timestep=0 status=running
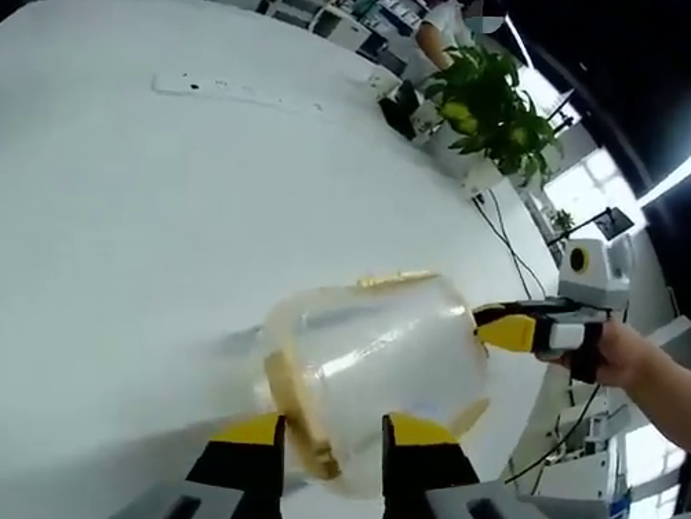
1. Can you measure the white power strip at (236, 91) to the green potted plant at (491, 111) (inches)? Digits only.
19.5
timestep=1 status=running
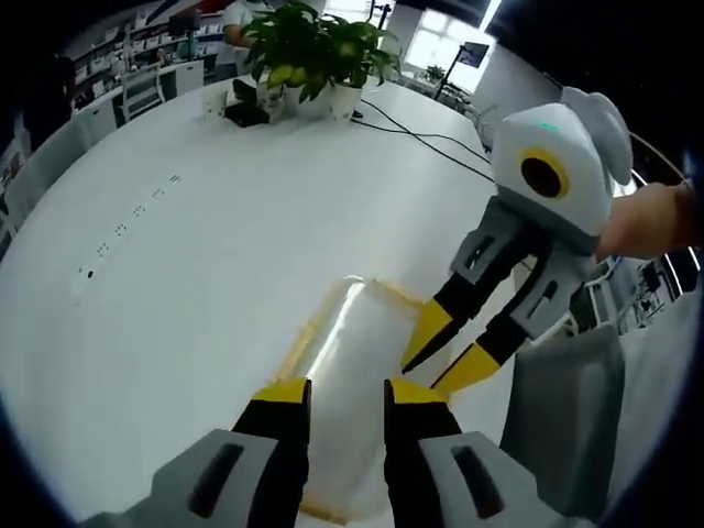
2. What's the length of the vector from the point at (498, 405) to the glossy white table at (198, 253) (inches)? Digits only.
16.4
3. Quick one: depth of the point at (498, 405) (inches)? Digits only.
8.5
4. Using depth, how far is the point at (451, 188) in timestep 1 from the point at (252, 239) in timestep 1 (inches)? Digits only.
16.5
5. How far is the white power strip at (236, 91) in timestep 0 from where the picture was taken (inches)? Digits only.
12.5
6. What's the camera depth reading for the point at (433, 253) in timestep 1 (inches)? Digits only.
12.7
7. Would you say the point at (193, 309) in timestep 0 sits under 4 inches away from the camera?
No.
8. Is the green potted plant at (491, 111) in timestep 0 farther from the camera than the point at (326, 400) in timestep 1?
Yes.
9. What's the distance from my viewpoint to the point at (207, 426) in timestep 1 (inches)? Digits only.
5.7
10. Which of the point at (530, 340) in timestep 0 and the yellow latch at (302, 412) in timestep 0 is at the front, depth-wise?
yellow latch at (302, 412) in timestep 0
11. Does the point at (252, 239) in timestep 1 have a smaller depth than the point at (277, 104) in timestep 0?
Yes.
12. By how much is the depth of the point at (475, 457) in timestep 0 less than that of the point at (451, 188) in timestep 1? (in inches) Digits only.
7.8
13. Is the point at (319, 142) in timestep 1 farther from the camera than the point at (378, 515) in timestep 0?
Yes.
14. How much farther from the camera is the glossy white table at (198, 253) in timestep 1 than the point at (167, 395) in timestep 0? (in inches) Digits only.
4.0
